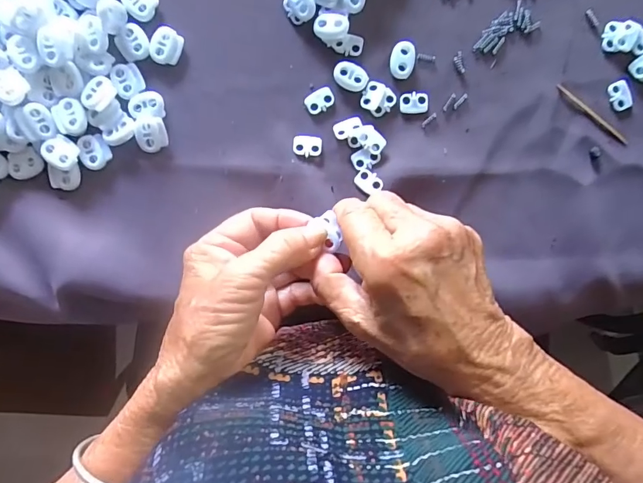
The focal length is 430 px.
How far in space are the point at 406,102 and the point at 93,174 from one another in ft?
0.69

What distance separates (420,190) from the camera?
285 millimetres

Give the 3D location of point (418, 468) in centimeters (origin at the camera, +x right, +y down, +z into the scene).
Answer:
(4.3, 10.0, 18.9)

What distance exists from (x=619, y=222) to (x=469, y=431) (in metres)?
0.19

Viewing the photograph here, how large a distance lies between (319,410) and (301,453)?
3.4cm

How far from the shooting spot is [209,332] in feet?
0.69

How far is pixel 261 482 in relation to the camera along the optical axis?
172mm

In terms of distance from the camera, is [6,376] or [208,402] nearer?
[208,402]

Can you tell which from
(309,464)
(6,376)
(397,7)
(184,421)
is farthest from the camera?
(6,376)

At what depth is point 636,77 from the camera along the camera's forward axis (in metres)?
0.28

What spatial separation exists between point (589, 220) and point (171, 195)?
28.1cm

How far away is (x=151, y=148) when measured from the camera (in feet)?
0.91

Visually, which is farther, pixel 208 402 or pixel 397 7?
pixel 397 7

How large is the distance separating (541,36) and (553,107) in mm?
47

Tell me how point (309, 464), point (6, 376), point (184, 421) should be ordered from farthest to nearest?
point (6, 376) > point (184, 421) > point (309, 464)

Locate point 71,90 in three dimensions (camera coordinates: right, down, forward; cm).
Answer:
(-15.6, -9.4, 26.8)

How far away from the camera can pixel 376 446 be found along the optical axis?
8.04 inches

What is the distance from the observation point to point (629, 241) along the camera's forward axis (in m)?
0.29

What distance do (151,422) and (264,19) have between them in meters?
0.24

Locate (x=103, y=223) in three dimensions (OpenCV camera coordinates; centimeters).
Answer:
(-14.5, -1.2, 28.5)

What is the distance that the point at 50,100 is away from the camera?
26.8cm

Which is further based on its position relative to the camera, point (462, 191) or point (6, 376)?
point (6, 376)

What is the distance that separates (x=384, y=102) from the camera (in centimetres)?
28.0
